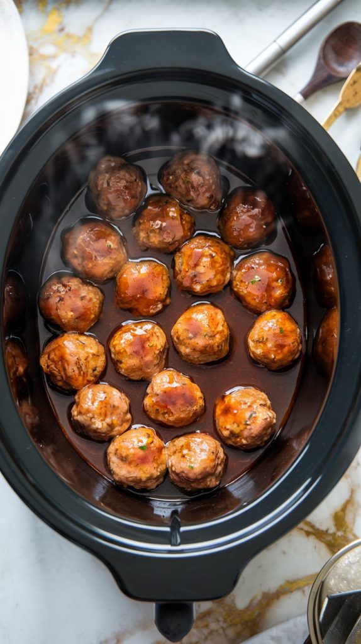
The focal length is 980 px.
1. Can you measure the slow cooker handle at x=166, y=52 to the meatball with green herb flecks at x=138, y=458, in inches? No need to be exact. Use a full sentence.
Measured in 3D, the distance from the slow cooker handle at x=166, y=52 to the meatball with green herb flecks at x=138, y=458 is 10 inches.
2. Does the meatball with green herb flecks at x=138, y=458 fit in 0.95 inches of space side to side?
No
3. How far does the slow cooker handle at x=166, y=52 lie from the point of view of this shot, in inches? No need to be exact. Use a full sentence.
The slow cooker handle at x=166, y=52 sits 23 inches from the camera.
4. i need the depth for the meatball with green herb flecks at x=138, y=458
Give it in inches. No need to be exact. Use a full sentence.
The z-distance from the camera to the meatball with green herb flecks at x=138, y=458 is 25 inches.
